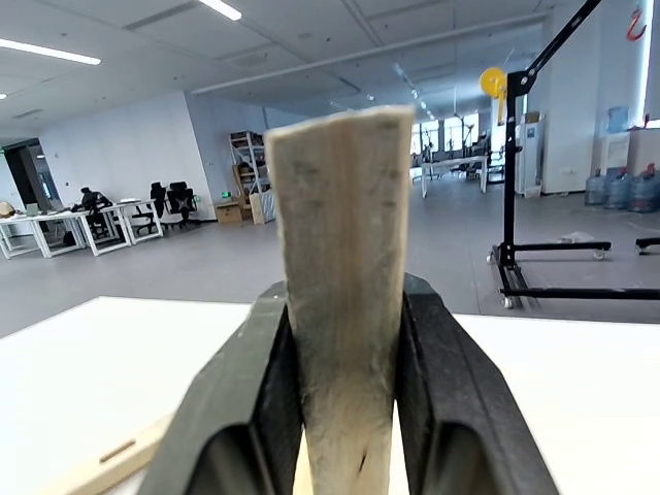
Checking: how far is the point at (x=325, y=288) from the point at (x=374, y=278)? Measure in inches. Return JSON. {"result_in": 0.4}
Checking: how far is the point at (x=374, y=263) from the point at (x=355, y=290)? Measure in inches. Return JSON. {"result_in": 0.3}
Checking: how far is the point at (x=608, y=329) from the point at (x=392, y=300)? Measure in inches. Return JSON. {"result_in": 18.3}
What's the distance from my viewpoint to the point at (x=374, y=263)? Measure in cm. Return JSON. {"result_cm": 6.1}
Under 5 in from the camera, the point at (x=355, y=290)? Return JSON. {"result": true}
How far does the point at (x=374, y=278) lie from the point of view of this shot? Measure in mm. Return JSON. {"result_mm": 62}
